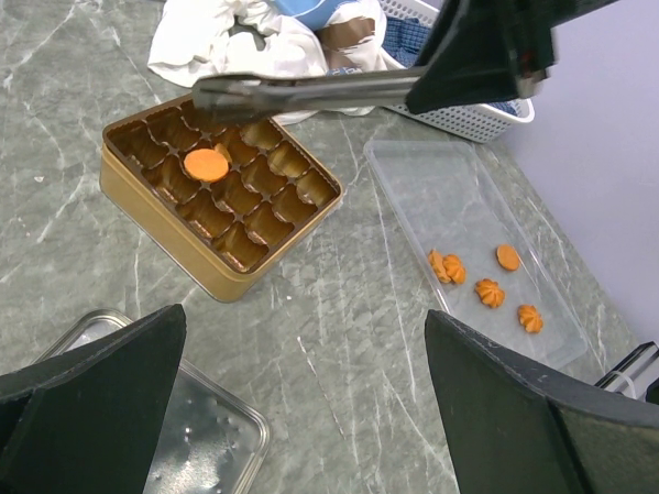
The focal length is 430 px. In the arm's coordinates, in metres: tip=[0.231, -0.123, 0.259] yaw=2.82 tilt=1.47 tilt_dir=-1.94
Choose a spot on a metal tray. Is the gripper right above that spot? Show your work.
Metal tray: at (213, 440)
Where the gripper would land: (174, 442)
Gap right in the picture ≈ 0.031 m
Gap up in the picture ≈ 0.005 m
Picture right, in the arm's axes = (cos(yaw), sin(yaw)) = (cos(2.82), sin(2.82)) = (-0.949, 0.316)
Picture up, in the arm's axes = (-sin(yaw), cos(yaw)) = (-0.316, -0.949)
Move = gap right × picture right + gap up × picture up = 0.031 × (-0.949, 0.316) + 0.005 × (-0.316, -0.949) = (-0.031, 0.005) m
Target = tip + move = (0.231, -0.123) + (-0.031, 0.005) = (0.200, -0.118) m
Distance to move = √((-0.031)² + 0.005²) = 0.031 m
Lined up (within 0.02 m)? 0.031 ≥ 0.02, so no
